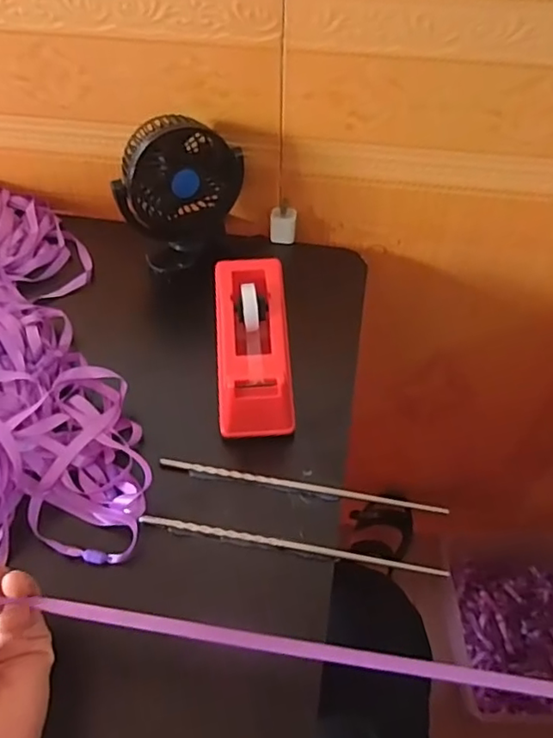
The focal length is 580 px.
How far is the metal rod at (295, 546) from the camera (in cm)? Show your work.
Edges: (140, 518), (450, 576)
Physical span ≈ 22.4 cm
Apparent span = sqrt((450 - 140)^2 + (576 - 518)^2) = 315 px
Distance = focal length * physical span / apparent span = 580 * 22.4 / 315 = 41.2 cm
